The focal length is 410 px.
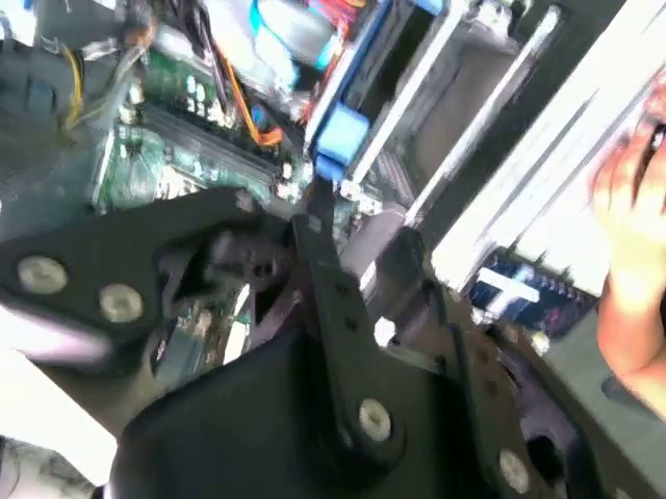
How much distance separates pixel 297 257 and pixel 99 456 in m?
0.054

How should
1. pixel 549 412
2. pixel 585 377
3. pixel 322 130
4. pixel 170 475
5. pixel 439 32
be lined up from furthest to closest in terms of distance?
1. pixel 585 377
2. pixel 322 130
3. pixel 439 32
4. pixel 549 412
5. pixel 170 475

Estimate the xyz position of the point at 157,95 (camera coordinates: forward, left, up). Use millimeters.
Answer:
(360, 153, 134)

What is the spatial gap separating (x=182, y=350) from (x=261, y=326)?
35.5 centimetres

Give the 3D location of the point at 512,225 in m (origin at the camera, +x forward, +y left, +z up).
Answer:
(0.448, -0.197, 0.024)

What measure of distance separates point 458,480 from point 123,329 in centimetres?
6.0

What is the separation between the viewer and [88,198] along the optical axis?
41.2 cm

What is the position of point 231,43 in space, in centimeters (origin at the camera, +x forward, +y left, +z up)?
(35.5, 8.7, 17.7)

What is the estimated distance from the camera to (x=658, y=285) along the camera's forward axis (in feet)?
1.418

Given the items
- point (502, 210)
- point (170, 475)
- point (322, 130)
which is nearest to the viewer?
point (170, 475)

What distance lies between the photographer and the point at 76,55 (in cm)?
32.1

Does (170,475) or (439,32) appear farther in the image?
(439,32)

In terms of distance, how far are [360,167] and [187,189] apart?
0.219 metres

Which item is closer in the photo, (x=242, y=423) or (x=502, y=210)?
(x=242, y=423)

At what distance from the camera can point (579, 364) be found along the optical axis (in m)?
1.704

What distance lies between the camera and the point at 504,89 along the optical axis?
218 mm

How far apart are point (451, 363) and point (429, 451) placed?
24 mm

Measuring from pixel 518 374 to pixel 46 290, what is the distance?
0.338ft

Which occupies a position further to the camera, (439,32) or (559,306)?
(559,306)

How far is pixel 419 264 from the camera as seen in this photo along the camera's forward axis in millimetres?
127

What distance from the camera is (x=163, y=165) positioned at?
394mm

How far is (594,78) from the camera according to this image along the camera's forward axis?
372 millimetres

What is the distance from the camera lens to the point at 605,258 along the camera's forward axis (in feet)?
1.534
